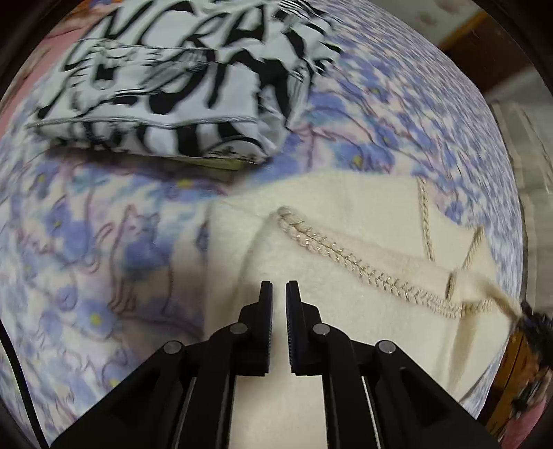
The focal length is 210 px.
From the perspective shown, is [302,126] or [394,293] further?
[302,126]

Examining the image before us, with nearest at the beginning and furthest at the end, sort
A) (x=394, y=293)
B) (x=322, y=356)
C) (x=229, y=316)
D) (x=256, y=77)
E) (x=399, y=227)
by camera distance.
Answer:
(x=322, y=356) → (x=256, y=77) → (x=229, y=316) → (x=394, y=293) → (x=399, y=227)

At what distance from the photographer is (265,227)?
16.1 cm

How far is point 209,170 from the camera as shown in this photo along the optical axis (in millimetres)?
181

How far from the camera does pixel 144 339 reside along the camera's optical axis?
15.1 centimetres

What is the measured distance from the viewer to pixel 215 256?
153mm

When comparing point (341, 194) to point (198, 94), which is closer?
point (198, 94)

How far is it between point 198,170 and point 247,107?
0.087 meters

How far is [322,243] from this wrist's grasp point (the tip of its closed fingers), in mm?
60

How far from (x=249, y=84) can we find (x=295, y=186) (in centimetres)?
9.7

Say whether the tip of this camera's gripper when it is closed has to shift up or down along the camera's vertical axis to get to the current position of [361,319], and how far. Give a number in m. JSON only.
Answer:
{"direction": "down", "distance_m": 0.038}

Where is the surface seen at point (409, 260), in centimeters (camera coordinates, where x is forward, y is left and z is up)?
(19.5, -14.3, -2.7)

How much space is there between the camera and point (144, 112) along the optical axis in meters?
0.116

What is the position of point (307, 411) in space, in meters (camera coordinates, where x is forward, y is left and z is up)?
(0.140, -0.028, -0.157)

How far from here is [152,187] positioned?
169 mm

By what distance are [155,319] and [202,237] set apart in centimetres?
8.7

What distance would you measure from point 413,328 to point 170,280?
0.238 metres

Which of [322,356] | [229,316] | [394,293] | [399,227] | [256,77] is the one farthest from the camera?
[399,227]

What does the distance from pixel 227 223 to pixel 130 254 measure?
0.314 ft

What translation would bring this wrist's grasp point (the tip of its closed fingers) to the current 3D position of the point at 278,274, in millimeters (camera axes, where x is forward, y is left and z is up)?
(21, -2, 6)

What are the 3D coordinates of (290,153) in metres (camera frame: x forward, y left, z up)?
(0.201, -0.015, 0.081)

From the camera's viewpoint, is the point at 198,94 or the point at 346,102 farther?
the point at 346,102

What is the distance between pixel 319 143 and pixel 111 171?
0.218 meters

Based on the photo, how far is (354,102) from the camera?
231 millimetres

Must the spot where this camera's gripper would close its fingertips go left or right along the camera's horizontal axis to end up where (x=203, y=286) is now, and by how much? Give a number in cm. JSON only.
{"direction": "left", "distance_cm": 6.1}

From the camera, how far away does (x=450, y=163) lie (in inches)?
10.58

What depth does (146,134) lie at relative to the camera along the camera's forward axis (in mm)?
121
